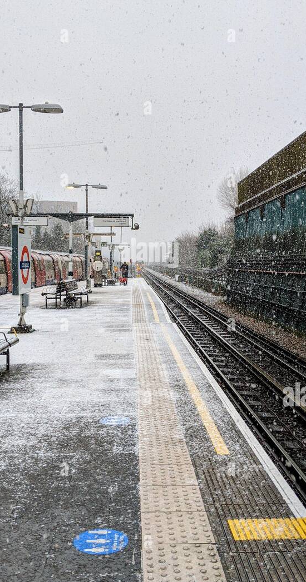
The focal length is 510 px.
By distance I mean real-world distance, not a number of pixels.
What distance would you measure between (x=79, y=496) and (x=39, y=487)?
1.17 ft

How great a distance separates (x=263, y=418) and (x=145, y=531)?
141 inches

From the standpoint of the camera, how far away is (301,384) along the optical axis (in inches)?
331

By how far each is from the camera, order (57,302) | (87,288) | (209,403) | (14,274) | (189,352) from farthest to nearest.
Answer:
(87,288) → (57,302) → (14,274) → (189,352) → (209,403)

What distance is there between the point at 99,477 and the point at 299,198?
38.7 feet

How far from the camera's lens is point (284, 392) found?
7.72 meters

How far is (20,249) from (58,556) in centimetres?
955

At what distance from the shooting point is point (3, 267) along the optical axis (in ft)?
87.7

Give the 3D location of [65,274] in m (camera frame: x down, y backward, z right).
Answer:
(-1.47, -44.45, -7.67)

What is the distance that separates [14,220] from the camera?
12769mm

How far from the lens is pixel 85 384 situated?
7.06 m

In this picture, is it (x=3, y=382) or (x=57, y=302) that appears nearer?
(x=3, y=382)

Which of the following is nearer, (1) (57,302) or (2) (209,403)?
(2) (209,403)

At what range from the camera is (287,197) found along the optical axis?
1528cm

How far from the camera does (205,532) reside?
3253 mm

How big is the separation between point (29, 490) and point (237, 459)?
179 centimetres

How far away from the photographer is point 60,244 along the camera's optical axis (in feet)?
260

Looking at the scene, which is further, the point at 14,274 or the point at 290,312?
the point at 290,312

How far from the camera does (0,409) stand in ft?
19.4

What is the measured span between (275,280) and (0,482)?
12862 mm

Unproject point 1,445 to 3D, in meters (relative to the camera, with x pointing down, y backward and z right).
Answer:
(1.45, -4.79, -1.41)

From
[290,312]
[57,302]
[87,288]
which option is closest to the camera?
[290,312]

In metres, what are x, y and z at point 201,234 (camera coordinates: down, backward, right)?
(-6.58, -59.32, 5.68)
